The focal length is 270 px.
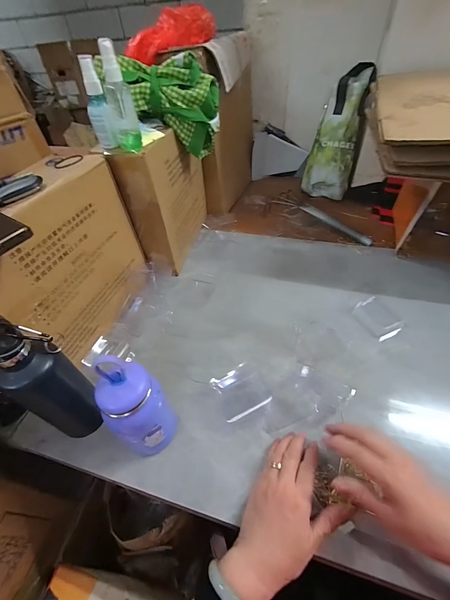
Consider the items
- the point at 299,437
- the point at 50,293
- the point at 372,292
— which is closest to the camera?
the point at 299,437

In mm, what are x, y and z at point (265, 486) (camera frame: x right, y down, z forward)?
(49, 222, 325)

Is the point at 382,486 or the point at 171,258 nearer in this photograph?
the point at 382,486

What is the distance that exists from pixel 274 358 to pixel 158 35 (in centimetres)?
70.7

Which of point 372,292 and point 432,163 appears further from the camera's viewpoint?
point 372,292

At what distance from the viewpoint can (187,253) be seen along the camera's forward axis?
697 mm

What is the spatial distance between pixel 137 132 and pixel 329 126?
0.592 meters

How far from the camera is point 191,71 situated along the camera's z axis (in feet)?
1.685

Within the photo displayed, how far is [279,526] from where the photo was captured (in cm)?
29.3

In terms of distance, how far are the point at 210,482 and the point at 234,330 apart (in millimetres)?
254

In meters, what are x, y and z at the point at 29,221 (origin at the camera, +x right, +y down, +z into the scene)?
(-0.256, -0.103, 0.358)

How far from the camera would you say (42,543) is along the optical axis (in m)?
0.534

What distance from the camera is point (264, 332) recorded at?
0.521 m

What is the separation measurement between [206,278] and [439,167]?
48.9 cm

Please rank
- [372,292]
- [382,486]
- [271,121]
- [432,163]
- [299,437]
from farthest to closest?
[271,121]
[372,292]
[432,163]
[299,437]
[382,486]

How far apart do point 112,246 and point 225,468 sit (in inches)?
16.40

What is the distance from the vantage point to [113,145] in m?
0.474

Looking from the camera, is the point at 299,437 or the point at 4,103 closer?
the point at 299,437

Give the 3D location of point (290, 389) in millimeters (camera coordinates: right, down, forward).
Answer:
(107, 145, 441)

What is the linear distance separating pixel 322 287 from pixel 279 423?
0.321 m

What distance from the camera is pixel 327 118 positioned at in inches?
30.73

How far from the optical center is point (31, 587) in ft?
1.695

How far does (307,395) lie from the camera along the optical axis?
43.1 centimetres
